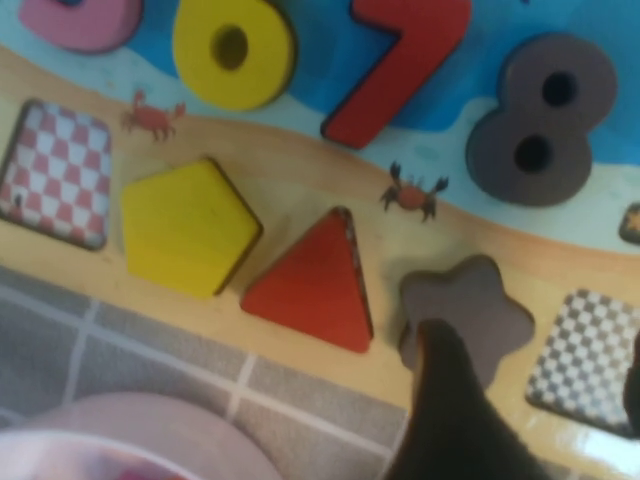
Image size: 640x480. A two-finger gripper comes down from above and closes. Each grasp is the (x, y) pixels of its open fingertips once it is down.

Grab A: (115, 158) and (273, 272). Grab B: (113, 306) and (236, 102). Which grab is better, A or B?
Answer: A

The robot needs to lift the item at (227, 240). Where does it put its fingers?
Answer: [[90, 164], [284, 288]]

